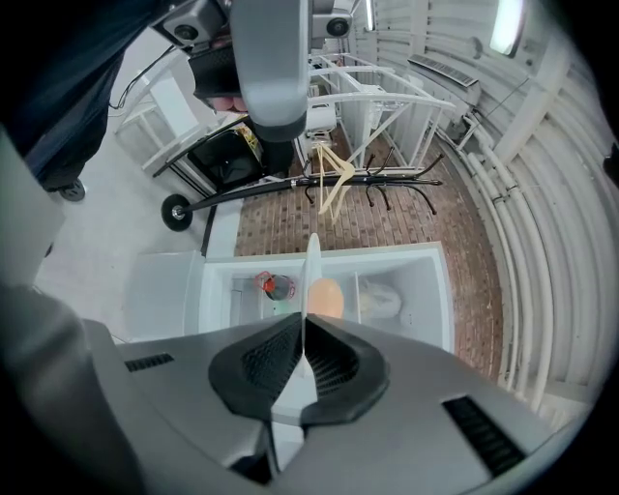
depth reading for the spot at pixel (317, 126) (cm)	92.5
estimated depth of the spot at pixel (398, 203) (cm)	108.2
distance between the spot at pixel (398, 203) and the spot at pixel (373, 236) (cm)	39.2
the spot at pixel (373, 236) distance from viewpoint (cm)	102.8
